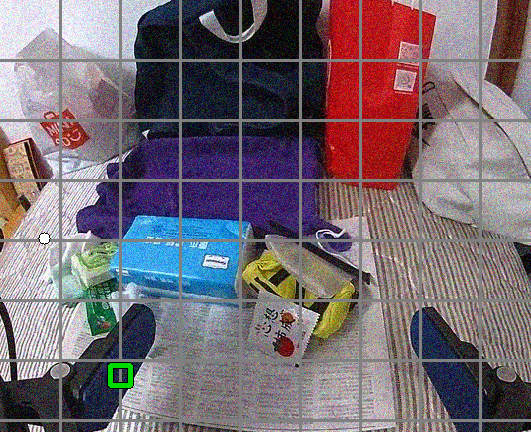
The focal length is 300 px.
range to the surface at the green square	8 cm
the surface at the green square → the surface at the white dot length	51 cm
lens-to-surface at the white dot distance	44 cm
